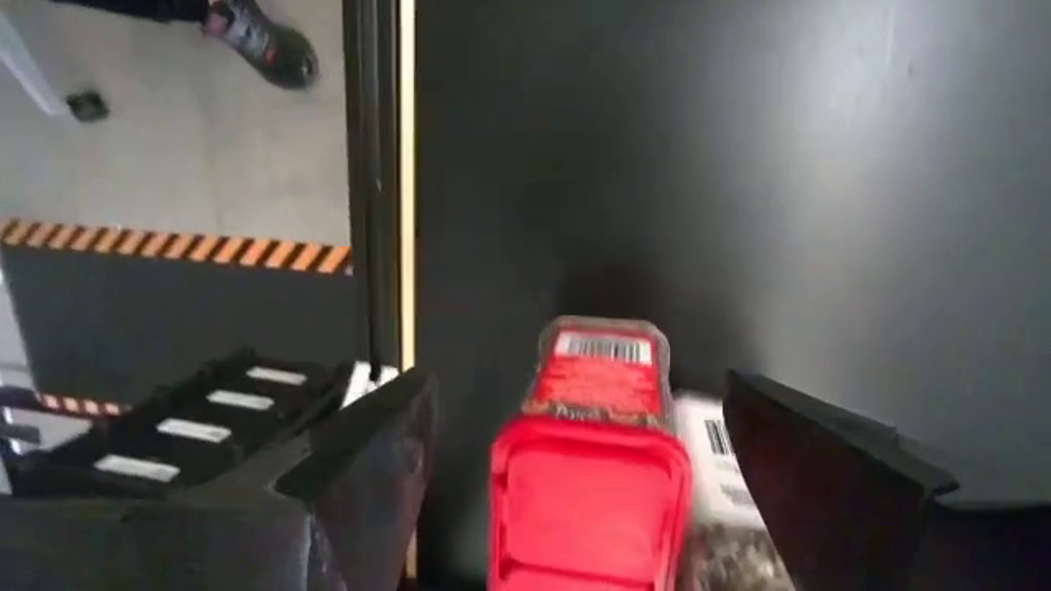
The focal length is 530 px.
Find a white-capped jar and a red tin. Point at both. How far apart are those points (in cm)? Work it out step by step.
White-capped jar: pixel (715, 478), depth: about 16.4 cm
Red tin: pixel (590, 457), depth: about 12.6 cm
Gap across the image: about 4.6 cm
Depth gap = 16.4 - 12.6 = 3.8 cm
Straight-line distance = sqrt(gap across the image^2 + depth gap^2) = sqrt(4.6^2 + 3.8^2) = 6.0 cm
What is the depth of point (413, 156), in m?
0.199
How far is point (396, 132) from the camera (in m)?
0.198
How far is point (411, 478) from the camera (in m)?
0.092
